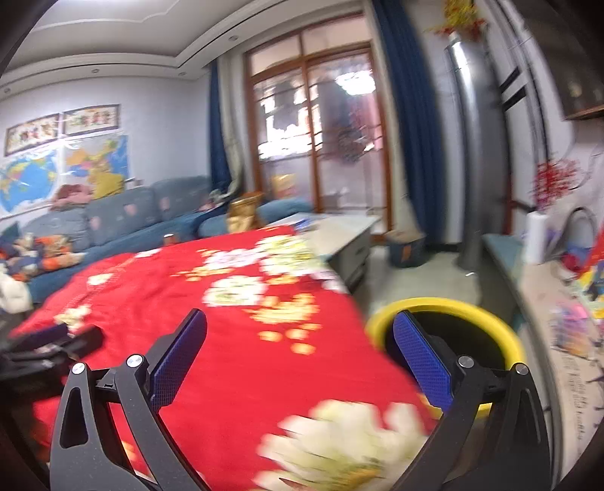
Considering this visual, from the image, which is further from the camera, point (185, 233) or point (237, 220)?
point (185, 233)

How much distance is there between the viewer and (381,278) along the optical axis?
160.6 cm

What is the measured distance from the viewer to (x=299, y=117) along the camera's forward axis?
7.902ft

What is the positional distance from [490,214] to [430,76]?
1311 millimetres

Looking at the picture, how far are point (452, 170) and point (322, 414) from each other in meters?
2.11

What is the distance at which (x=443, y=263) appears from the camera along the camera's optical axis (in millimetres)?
1678

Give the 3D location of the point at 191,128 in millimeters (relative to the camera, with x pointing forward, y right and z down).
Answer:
(3000, -1703, -1867)

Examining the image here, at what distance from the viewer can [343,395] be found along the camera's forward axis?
17.1cm

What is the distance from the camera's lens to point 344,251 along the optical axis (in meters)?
1.15

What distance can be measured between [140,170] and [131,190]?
0.42 metres

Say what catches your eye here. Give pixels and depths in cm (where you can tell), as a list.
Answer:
- grey coffee table (339, 234): 124.2 cm
- cluttered low shelf (566, 302)
- red flowered blanket (234, 340): 26.6 cm

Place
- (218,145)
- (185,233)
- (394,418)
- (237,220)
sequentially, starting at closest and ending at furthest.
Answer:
(394,418), (237,220), (185,233), (218,145)

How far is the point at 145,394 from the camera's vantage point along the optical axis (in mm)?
48

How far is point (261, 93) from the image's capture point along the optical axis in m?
2.50

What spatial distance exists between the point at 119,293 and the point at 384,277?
1.59m

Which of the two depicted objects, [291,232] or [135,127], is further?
[135,127]

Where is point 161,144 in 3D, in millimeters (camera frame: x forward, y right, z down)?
(2623, -1970, -1466)

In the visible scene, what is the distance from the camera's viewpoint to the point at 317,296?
0.35 metres
